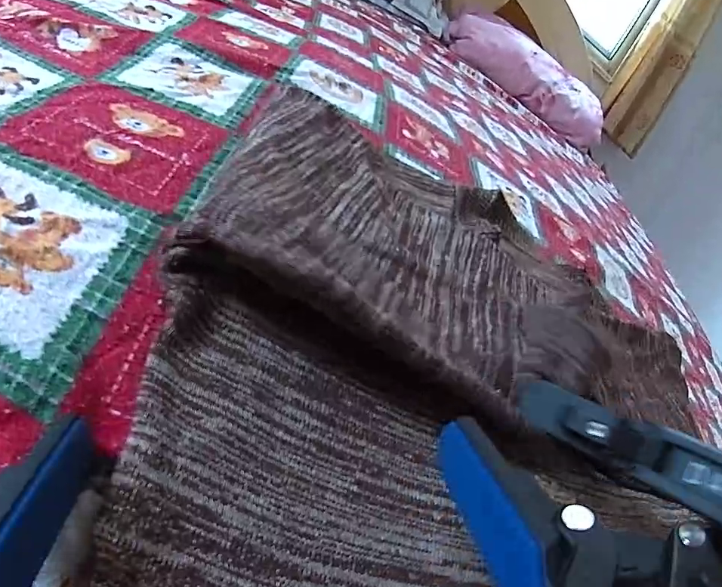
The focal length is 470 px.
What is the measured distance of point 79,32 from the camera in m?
0.237

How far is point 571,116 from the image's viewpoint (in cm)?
125.7

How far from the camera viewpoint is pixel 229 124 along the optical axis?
0.245 meters

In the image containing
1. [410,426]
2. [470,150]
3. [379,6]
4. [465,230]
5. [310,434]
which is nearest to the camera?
[310,434]

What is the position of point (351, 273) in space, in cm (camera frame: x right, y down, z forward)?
(-0.4, -0.8, 18.0)

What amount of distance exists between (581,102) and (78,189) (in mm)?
1503

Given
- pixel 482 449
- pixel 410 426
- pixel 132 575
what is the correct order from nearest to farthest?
pixel 132 575, pixel 482 449, pixel 410 426

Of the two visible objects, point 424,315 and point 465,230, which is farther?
point 465,230

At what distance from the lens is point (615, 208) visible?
0.963m

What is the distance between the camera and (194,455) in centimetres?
10.7

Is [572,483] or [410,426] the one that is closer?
[410,426]

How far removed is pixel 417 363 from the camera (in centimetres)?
17.2

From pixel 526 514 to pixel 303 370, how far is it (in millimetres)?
87

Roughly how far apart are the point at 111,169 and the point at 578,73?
1.863 meters

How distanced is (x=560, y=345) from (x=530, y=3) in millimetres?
1680

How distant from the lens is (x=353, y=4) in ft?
3.097

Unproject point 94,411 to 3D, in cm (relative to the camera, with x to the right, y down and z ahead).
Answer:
(-6.8, 3.1, 10.3)

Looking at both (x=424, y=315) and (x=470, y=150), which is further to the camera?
(x=470, y=150)

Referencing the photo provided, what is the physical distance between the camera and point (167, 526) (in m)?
0.091

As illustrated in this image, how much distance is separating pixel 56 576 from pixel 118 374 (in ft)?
0.198

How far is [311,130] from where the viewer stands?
0.241 m

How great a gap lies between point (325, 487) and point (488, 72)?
1.366 m

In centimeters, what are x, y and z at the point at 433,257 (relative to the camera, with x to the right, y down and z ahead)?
(3.7, -1.8, 23.6)
